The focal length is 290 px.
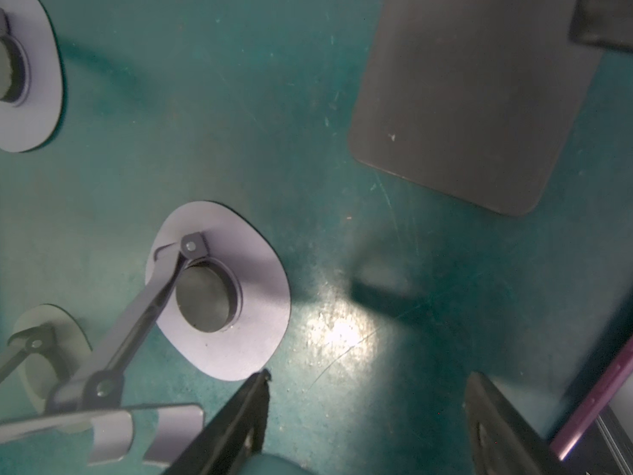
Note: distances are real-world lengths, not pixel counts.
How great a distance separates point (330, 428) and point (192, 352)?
0.082 metres

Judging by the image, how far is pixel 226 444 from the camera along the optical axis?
7.3 cm

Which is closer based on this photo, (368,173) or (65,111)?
(368,173)

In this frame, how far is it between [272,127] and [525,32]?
0.098 metres

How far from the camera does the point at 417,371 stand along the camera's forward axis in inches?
4.61

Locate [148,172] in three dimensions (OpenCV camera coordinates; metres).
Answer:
(-0.084, -0.032, 0.165)

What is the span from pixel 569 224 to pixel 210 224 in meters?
0.151

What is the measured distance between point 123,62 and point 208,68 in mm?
52

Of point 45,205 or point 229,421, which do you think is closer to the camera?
point 229,421

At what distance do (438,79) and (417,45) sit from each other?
0.52 inches

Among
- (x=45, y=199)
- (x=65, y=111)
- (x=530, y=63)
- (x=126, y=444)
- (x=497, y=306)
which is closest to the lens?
(x=530, y=63)

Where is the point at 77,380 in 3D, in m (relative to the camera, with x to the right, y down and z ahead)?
(-0.071, 0.040, 0.104)

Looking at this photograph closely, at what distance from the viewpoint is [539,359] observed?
9.5 cm

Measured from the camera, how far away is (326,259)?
12.7 centimetres

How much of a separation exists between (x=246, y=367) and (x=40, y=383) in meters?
0.154

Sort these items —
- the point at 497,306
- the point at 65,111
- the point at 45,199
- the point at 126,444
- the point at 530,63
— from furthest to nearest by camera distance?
the point at 45,199, the point at 65,111, the point at 126,444, the point at 497,306, the point at 530,63

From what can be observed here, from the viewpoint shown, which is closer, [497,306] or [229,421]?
[229,421]

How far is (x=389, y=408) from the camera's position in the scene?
0.412 feet

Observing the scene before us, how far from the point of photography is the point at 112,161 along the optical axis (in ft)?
0.574

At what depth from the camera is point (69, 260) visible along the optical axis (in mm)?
205

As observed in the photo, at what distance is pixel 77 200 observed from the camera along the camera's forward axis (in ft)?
0.632

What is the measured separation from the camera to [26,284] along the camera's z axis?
0.228 m

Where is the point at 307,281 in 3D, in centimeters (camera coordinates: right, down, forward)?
(-0.3, 1.8, 13.4)
